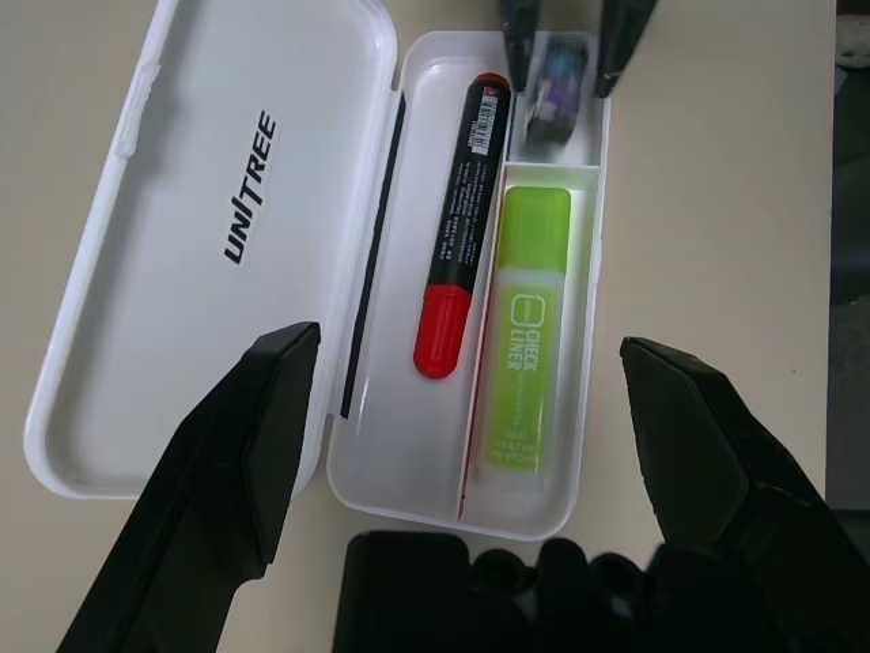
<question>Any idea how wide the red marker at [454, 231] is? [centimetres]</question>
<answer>1.7 centimeters.</answer>
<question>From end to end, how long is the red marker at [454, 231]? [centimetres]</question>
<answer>12.5 centimeters.</answer>
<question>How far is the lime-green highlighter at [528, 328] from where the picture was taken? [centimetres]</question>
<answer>19.1 centimeters.</answer>
